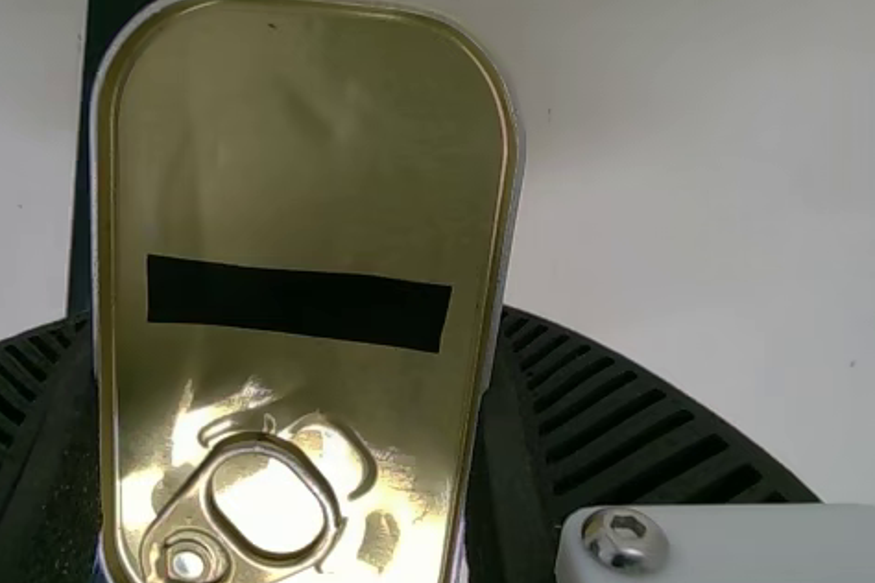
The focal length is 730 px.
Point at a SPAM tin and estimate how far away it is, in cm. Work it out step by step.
Location: (305, 178)
Opposite edges: (95, 330), (497, 330)
Span in the image = 497 - 95 = 402 px
True span ≈ 5.4 cm
Depth = focal length × true span / span in the image = 730 × 5.4 / 402 = 9.8 cm
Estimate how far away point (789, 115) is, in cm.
17.9
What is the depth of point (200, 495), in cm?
10.2
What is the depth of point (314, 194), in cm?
9.4
